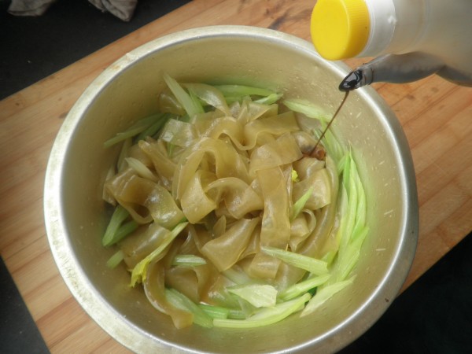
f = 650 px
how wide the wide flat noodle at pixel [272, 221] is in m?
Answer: about 0.017 m
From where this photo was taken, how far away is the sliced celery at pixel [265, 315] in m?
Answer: about 0.378 m
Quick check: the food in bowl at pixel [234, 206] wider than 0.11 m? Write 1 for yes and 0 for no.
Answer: 1
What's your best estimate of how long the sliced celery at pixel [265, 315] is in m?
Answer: about 0.058 m
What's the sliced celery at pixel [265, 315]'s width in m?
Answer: about 0.010 m
